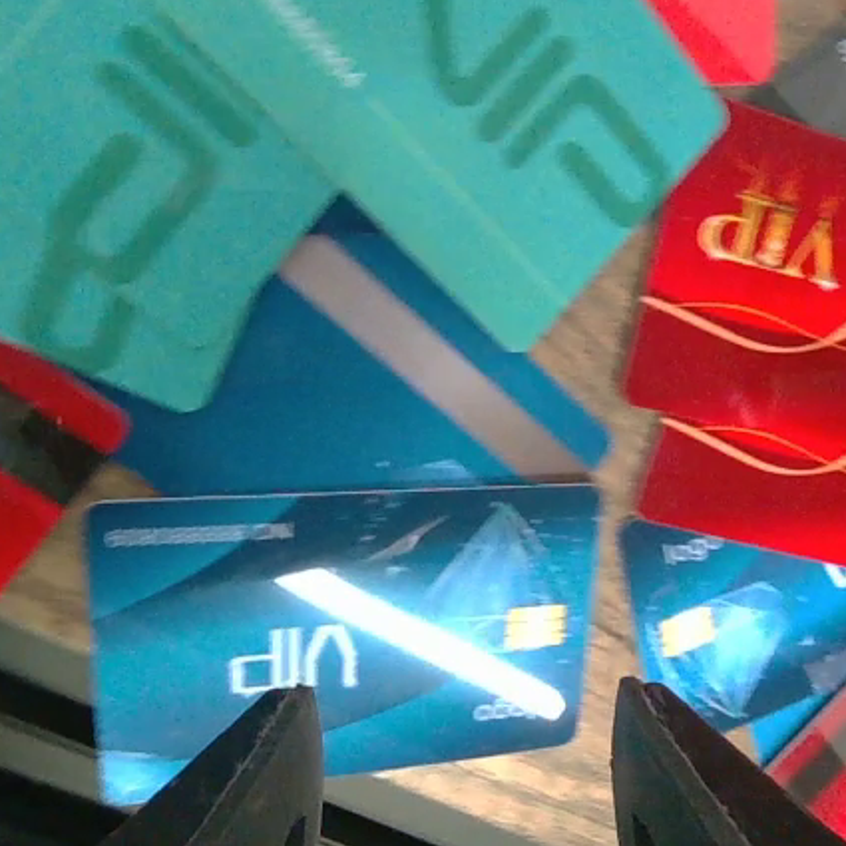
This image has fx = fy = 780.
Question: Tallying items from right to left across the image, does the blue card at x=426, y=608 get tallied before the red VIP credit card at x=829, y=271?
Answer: no

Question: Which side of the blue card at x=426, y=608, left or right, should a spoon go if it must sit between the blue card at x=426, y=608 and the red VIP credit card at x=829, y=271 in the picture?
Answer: right

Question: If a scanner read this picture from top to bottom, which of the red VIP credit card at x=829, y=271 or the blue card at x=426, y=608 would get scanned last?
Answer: the blue card

